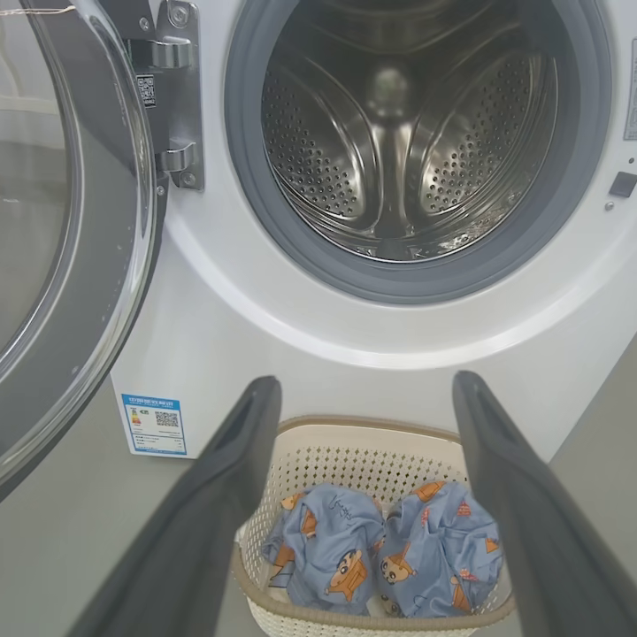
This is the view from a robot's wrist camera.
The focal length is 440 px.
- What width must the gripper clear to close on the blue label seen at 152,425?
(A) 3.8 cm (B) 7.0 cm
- B
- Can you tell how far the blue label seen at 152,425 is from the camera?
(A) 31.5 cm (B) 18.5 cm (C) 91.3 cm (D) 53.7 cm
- D
